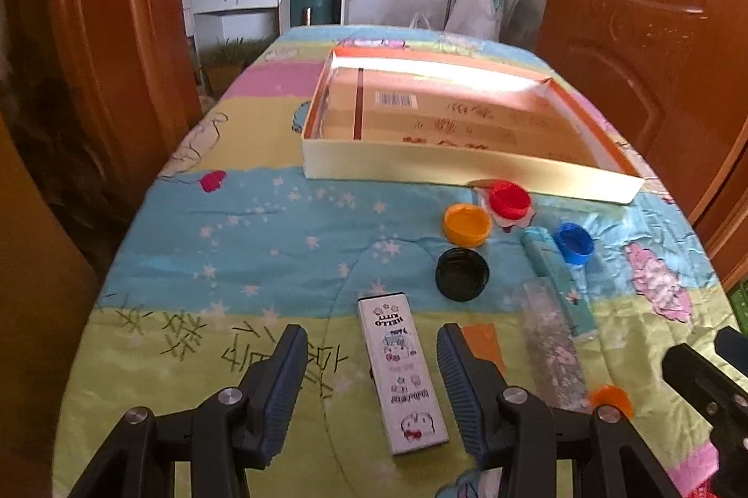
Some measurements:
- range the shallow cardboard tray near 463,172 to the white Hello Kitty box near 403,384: 0.16 metres
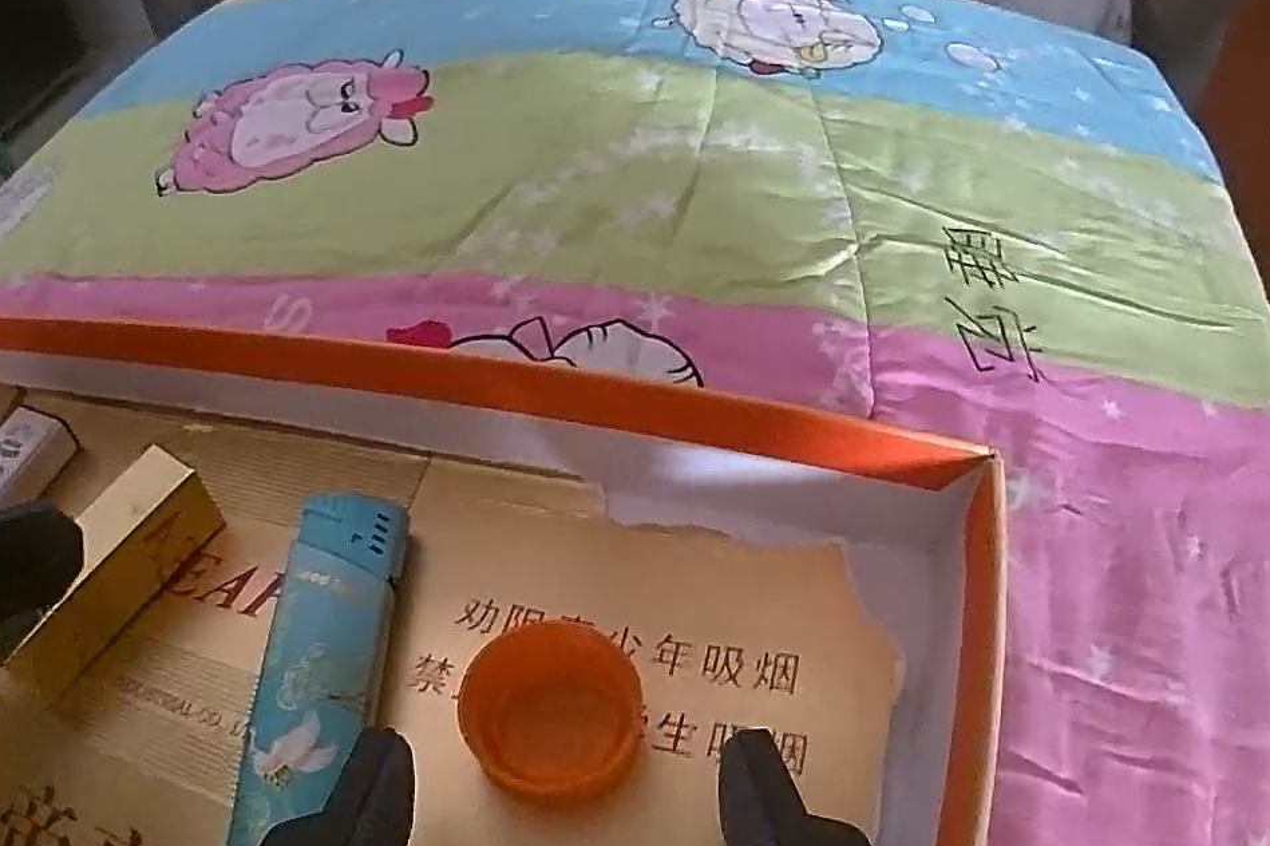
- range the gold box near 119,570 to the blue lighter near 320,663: 0.06 metres
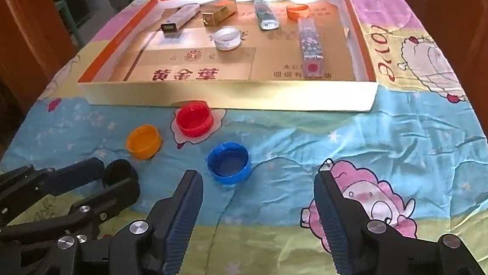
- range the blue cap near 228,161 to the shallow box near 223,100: 0.06 metres
